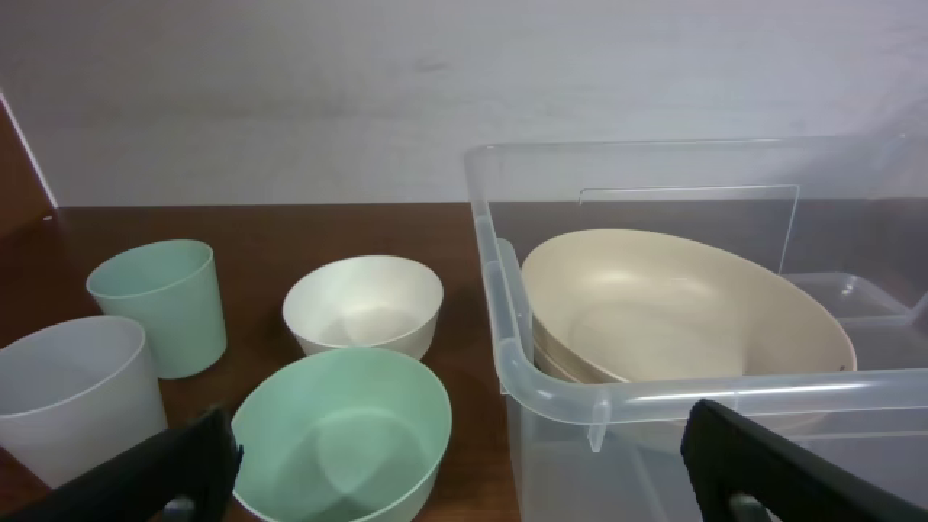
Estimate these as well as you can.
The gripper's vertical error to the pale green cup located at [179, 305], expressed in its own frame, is 9 centimetres down.
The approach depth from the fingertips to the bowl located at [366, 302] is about 28 centimetres.
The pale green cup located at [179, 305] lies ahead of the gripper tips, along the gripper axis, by 20 centimetres.
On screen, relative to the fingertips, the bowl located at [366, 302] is higher.
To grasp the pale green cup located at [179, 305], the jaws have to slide left.
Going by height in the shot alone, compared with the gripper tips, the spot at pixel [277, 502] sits lower.
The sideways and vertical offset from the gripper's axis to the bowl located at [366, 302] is 9 centimetres left and 14 centimetres down.
